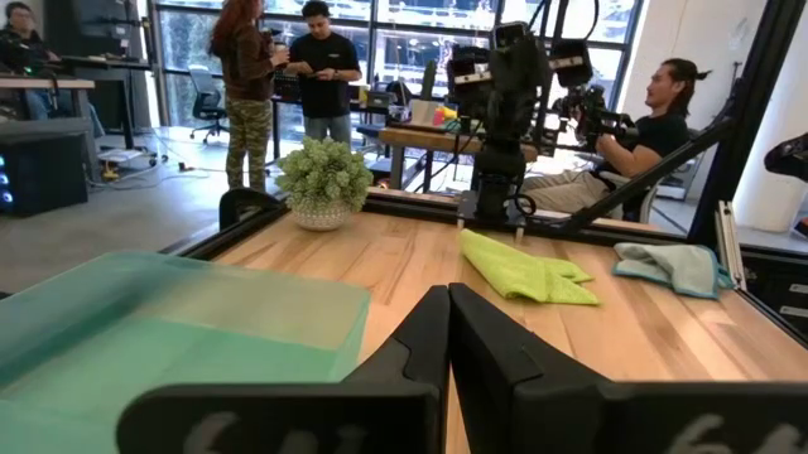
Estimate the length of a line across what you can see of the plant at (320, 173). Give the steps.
Real span ≈ 13.3 cm
Opposite edges: (284, 173), (371, 175)
Span in the image = √((371 - 284)² + (175 - 173)²) = 87 px
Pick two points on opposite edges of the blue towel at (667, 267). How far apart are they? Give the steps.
Real span ≈ 16.1 cm
Opposite edges: (618, 261), (728, 275)
Span in the image = √((728 - 618)² + (275 - 261)²) = 111 px
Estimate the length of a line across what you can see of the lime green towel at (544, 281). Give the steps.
Real span ≈ 17.8 cm
Opposite edges: (466, 257), (597, 298)
Span in the image = √((597 - 466)² + (298 - 257)²) = 137 px
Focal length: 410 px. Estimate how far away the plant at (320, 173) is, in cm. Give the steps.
Depth = focal length · real span / span in the image = 410 · 13.3 / 87 = 62.7 cm
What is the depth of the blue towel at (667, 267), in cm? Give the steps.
Depth = focal length · real span / span in the image = 410 · 16.1 / 111 = 59.5 cm
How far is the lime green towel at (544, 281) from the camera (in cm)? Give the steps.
Depth = focal length · real span / span in the image = 410 · 17.8 / 137 = 53.3 cm
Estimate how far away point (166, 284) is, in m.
0.397
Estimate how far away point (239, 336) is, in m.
0.385
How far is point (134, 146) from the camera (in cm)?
402.3
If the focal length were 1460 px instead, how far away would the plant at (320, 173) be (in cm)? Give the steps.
Depth = focal length · real span / span in the image = 1460 · 13.3 / 87 = 223.2 cm
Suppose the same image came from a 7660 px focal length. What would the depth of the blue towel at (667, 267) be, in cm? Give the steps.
Depth = focal length · real span / span in the image = 7660 · 16.1 / 111 = 1111.0 cm
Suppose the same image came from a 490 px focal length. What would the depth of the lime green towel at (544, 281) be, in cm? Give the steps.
Depth = focal length · real span / span in the image = 490 · 17.8 / 137 = 63.7 cm
